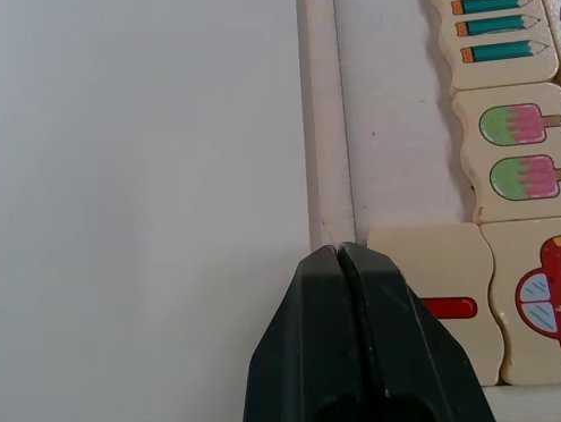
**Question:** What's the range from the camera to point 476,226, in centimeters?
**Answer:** I'd say 10.2 cm.

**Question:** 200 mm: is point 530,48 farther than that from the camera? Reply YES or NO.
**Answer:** NO

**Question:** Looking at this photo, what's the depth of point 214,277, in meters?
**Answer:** Estimated at 0.110 m.

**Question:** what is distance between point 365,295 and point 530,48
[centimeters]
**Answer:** I'd say 8.6 cm.

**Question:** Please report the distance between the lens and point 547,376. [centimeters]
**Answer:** The depth is 9.0 cm.

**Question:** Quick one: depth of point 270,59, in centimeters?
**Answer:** 12.8 cm, roughly.

